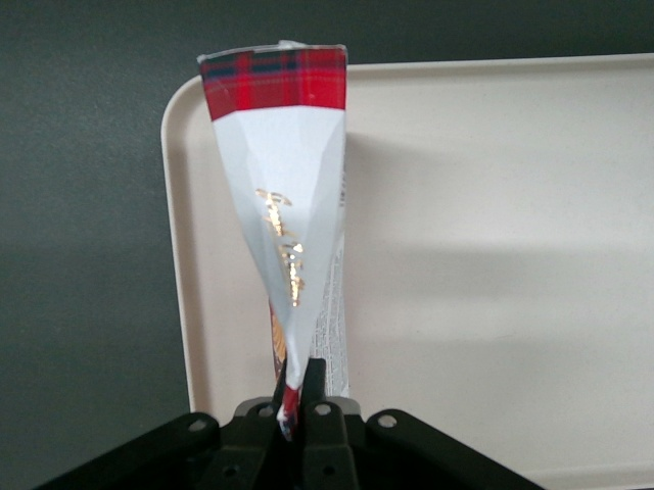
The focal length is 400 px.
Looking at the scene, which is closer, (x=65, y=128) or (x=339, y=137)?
(x=339, y=137)

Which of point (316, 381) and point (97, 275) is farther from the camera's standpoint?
point (97, 275)

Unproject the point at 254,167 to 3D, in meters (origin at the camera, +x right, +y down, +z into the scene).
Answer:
(-0.022, -0.024, 0.116)

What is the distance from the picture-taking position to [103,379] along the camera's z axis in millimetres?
241

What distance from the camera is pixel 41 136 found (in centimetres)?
22.1

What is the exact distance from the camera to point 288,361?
0.396ft

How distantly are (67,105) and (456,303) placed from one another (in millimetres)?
253

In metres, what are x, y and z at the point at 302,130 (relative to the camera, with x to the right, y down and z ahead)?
(-0.008, -0.035, 0.116)

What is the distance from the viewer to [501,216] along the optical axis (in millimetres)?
238

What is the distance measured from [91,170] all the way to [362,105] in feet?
0.523

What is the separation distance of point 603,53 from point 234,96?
230mm

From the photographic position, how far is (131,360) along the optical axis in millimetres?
241

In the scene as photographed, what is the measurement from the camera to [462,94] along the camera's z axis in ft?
0.748

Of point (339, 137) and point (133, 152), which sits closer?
point (339, 137)

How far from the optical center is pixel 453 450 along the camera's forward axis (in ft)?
0.317

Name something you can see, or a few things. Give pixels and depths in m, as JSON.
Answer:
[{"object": "red cookie box", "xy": [290, 204], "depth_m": 0.117}]

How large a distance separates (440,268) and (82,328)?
0.219 meters

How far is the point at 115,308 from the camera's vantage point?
236mm
